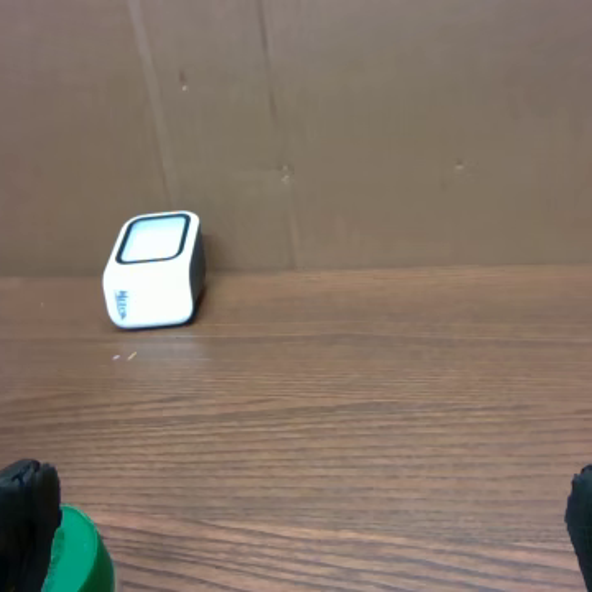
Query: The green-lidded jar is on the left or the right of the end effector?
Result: left
